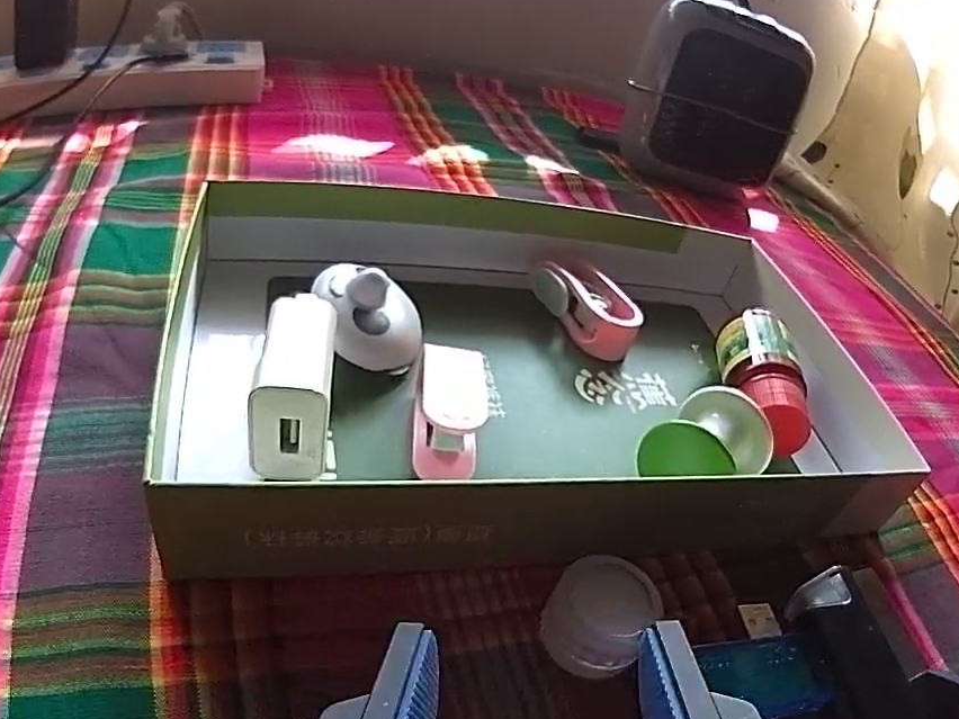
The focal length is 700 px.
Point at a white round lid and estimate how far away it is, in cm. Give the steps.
Location: (600, 613)
Endpoints: (565, 671), (631, 563)
Size in pixels = sqrt((631 - 565)^2 + (671 - 563)^2) = 127 px
Real size: about 3.2 cm
Distance from the camera = focal length * real size / size in pixels = 700 * 3.2 / 127 = 17.6 cm
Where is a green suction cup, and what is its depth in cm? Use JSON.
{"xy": [699, 442], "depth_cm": 19.3}
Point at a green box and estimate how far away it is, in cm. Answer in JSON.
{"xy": [491, 527], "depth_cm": 16.6}
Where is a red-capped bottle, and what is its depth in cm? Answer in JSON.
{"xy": [767, 375], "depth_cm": 23.7}
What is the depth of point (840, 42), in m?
0.556
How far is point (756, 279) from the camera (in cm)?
30.1
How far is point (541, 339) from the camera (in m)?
0.259
